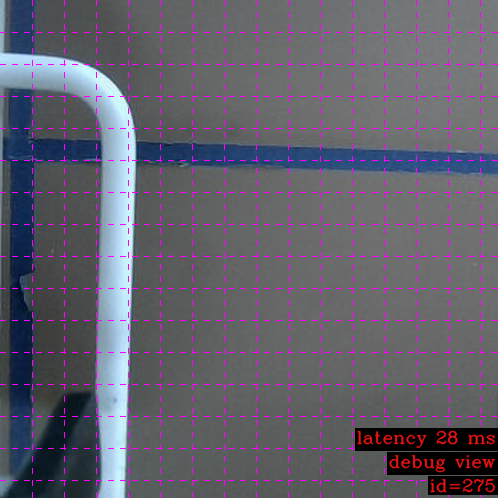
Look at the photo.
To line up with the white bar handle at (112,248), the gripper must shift left.
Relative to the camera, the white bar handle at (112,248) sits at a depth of 15.3 cm.
